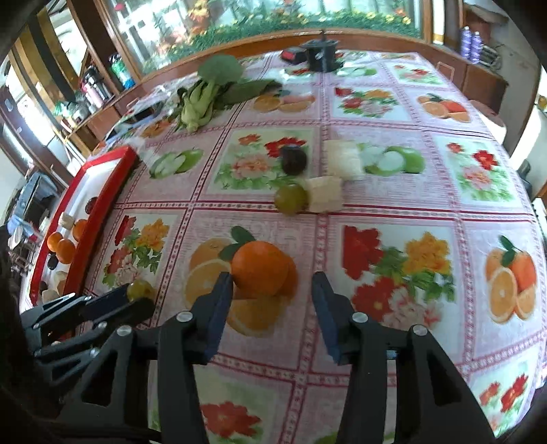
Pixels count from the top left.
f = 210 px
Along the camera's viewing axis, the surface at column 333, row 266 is 138 mm out.
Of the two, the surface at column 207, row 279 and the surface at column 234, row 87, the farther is the surface at column 234, row 87.
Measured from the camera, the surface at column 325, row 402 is 92 mm away.
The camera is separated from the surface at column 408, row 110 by 202 mm.
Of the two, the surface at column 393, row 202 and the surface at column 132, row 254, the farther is the surface at column 132, row 254.
